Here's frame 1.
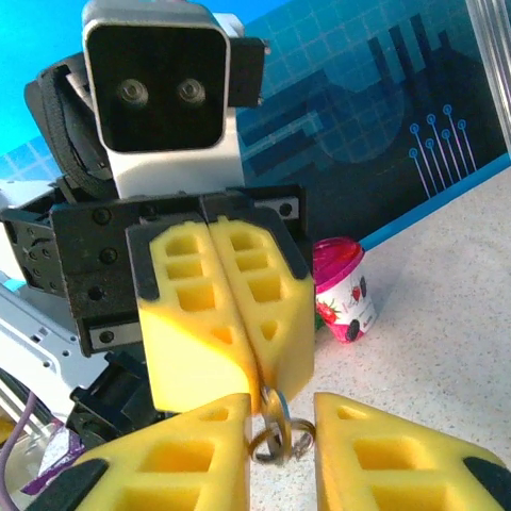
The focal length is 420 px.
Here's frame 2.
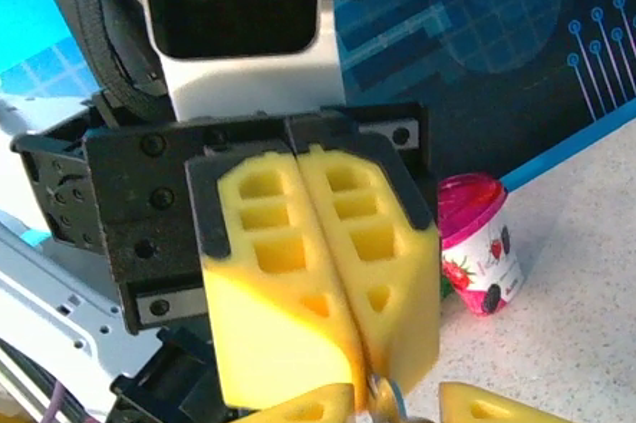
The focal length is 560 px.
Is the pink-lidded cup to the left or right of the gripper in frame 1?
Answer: Right.
